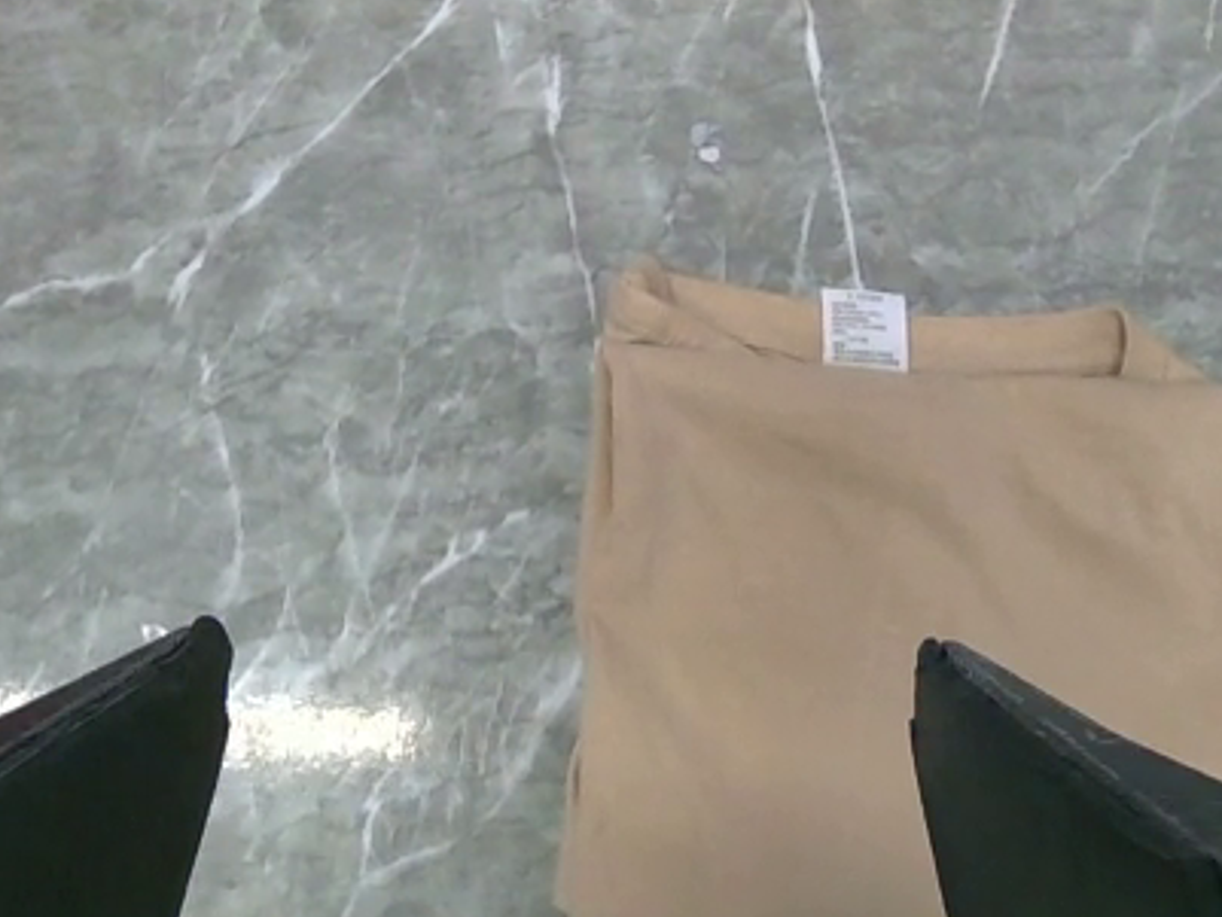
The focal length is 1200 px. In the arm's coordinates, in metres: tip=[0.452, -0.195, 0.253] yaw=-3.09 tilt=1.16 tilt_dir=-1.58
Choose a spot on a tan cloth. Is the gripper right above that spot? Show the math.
Tan cloth: at (1049, 498)
Where the gripper would land: (490, 776)
Gap right in the picture ≈ 0.175 m
Gap up in the picture ≈ 0.090 m
Picture right, in the arm's axes = (cos(yaw), sin(yaw)) = (cos(-3.09), sin(-3.09)) = (-0.999, -0.052)
Picture up, in the arm's axes = (-sin(yaw), cos(yaw)) = (0.052, -0.999)
Move = gap right × picture right + gap up × picture up = 0.175 × (-0.999, -0.052) + 0.090 × (0.052, -0.999) = (-0.170, -0.099) m
New position = tip + move = (0.452, -0.195) + (-0.170, -0.099) = (0.282, -0.294) m
Length of the move = √((-0.170)² + (-0.099)²) = 0.197 m
Lined up (within 0.02 m)? 0.197 ≥ 0.02, so no
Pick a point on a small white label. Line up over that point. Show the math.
Small white label: at (866, 327)
Where the gripper would land: (490, 776)
Gap right in the picture ≈ 0.124 m
Gap up in the picture ≈ 0.155 m
Picture right, in the arm's axes = (cos(yaw), sin(yaw)) = (cos(-3.09), sin(-3.09)) = (-0.999, -0.052)
Picture up, in the arm's axes = (-sin(yaw), cos(yaw)) = (0.052, -0.999)
Move = gap right × picture right + gap up × picture up = 0.124 × (-0.999, -0.052) + 0.155 × (0.052, -0.999) = (-0.116, -0.161) m
New position = tip + move = (0.452, -0.195) + (-0.116, -0.161) = (0.336, -0.356) m
Length of the move = √((-0.116)² + (-0.161)²) = 0.198 m
Lined up to begin with (within 0.02 m)? 0.198 ≥ 0.02, so no
